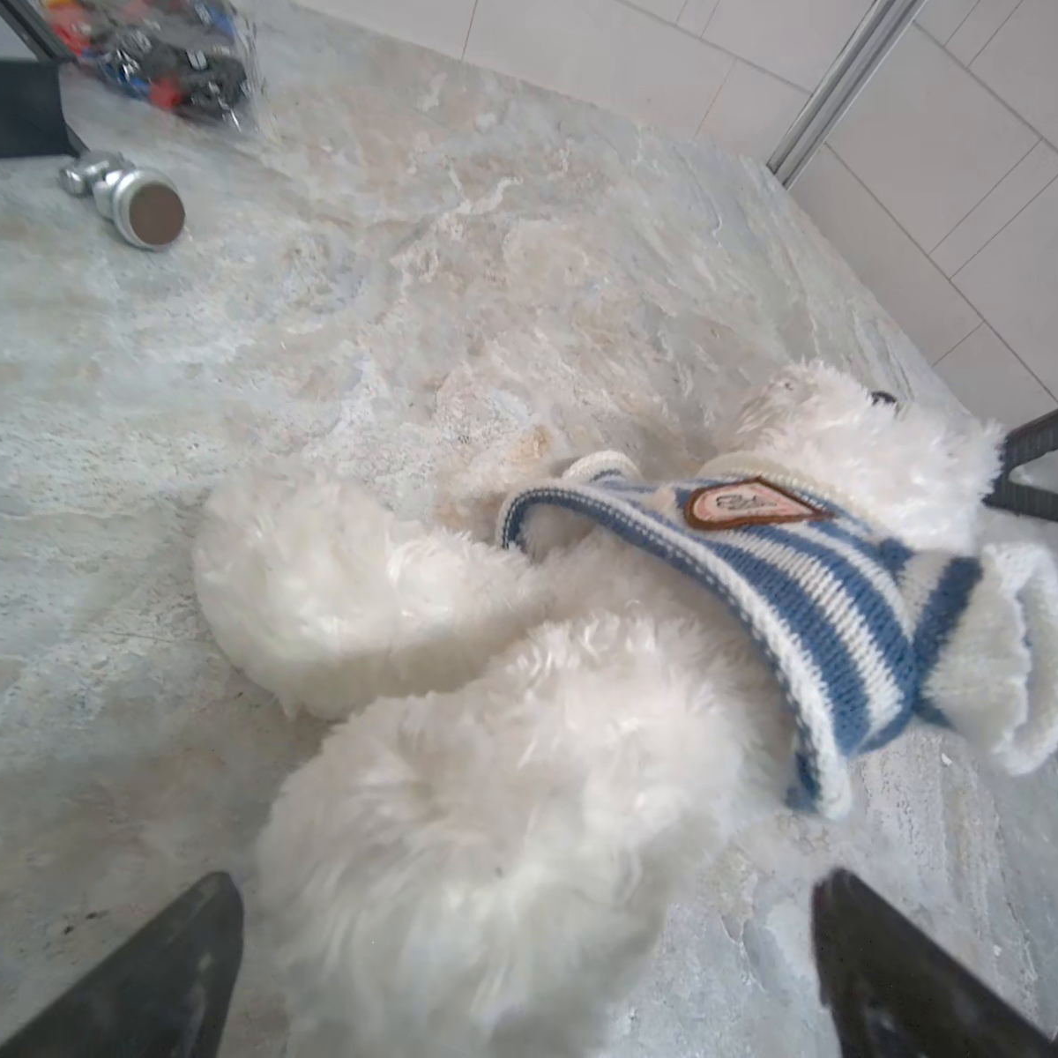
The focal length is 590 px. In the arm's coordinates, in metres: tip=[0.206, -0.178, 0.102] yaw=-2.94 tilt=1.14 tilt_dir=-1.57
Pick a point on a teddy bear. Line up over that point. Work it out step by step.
Teddy bear: at (627, 677)
Going straight down, the gripper lands at: (519, 905)
Gap right in the picture ~ 0.024 m
Gap up in the picture ~ 0.040 m
Picture right, in the arm's axes = (cos(yaw), sin(yaw)) = (cos(-2.94), sin(-2.94)) = (-0.980, -0.200)
Picture up, in the arm's axes = (-sin(yaw), cos(yaw)) = (0.200, -0.980)
Move = gap right * picture right + gap up * picture up = 0.024 * (-0.980, -0.200) + 0.040 * (0.200, -0.980) = (-0.016, -0.044) m
Goal = tip + move = (0.206, -0.178) + (-0.016, -0.044) = (0.190, -0.222) m
Distance to move = sqrt((-0.016)**2 + (-0.044)**2) = 0.047 m
Already lined up (within 0.02 m)? 0.047 >= 0.02, so no
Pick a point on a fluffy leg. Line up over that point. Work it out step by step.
Fluffy leg: at (356, 607)
Going straight down, the gripper lands at: (519, 905)
Gap right in the picture ~ -0.028 m
Gap up in the picture ~ 0.072 m
Picture right, in the arm's axes = (cos(yaw), sin(yaw)) = (cos(-2.94), sin(-2.94)) = (-0.980, -0.200)
Picture up, in the arm's axes = (-sin(yaw), cos(yaw)) = (0.200, -0.980)
Move = gap right * picture right + gap up * picture up = -0.028 * (-0.980, -0.200) + 0.072 * (0.200, -0.980) = (0.042, -0.065) m
Goal = tip + move = (0.206, -0.178) + (0.042, -0.065) = (0.248, -0.243) m
Distance to move = sqrt(0.042**2 + (-0.065)**2) = 0.077 m
Already lined up (within 0.02 m)? 0.077 >= 0.02, so no
